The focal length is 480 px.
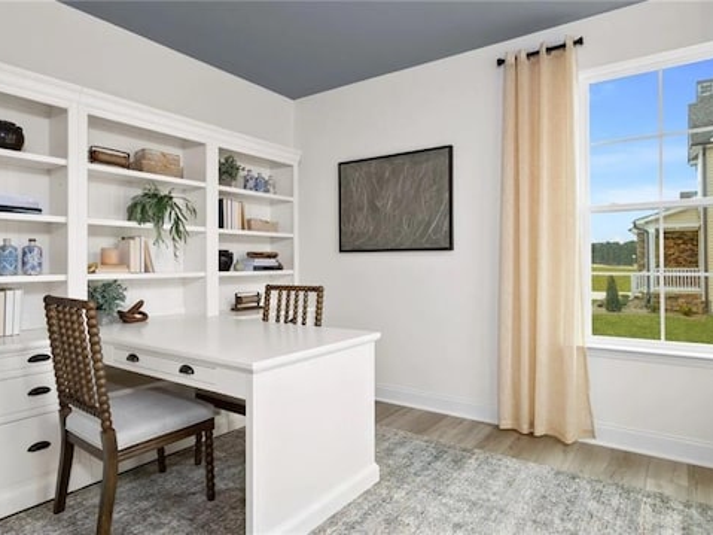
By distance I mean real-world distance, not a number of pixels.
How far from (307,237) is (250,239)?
547mm

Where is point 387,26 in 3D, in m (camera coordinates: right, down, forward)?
(0.20, -1.58, 3.13)

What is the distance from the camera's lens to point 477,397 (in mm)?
3500

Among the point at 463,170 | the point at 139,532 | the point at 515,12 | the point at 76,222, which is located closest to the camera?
the point at 139,532

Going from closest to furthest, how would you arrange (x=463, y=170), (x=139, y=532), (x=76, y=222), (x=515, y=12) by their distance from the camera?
(x=139, y=532) → (x=76, y=222) → (x=515, y=12) → (x=463, y=170)

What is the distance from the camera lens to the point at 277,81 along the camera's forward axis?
4042 mm

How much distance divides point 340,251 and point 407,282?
0.71 m

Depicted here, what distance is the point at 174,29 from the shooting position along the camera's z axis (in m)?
3.11

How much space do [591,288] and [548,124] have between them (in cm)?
111

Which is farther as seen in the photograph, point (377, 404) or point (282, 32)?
point (377, 404)

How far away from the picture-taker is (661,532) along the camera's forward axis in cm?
204

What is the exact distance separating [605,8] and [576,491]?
2784 mm

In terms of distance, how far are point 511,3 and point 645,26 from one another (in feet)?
2.64

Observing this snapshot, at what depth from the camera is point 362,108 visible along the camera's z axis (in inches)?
160

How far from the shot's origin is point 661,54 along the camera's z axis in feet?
9.43

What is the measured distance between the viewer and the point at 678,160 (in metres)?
2.96

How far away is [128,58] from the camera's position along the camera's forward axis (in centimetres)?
315

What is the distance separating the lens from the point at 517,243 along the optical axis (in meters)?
3.25

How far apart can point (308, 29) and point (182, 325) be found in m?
2.08

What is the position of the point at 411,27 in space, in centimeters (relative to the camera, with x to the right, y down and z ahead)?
(36, -158, 316)

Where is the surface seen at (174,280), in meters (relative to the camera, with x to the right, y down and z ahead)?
(-1.32, 0.10, 3.42)

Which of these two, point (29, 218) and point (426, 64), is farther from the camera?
point (426, 64)

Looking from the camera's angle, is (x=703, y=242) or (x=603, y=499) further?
(x=703, y=242)
